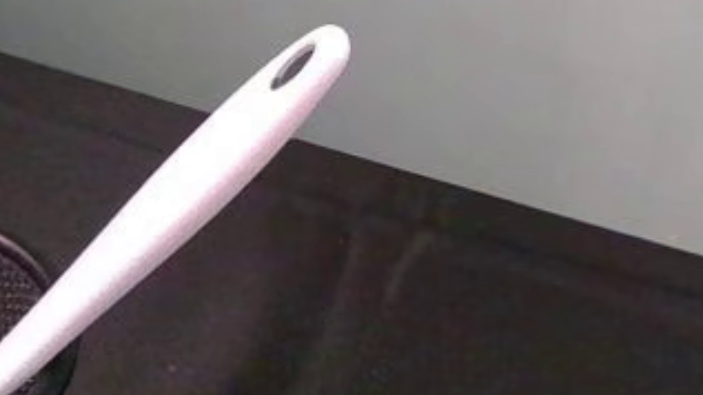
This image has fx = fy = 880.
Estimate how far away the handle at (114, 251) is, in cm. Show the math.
Real size ≈ 1.1 cm
Opposite edges: (98, 236), (141, 278)
Size in the image = sqrt((141 - 98)^2 + (278 - 236)^2) = 60 px
Depth = focal length * real size / size in the image = 880 * 1.1 / 60 = 16.1 cm
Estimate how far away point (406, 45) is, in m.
0.73
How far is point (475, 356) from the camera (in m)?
0.33
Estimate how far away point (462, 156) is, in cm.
77.1
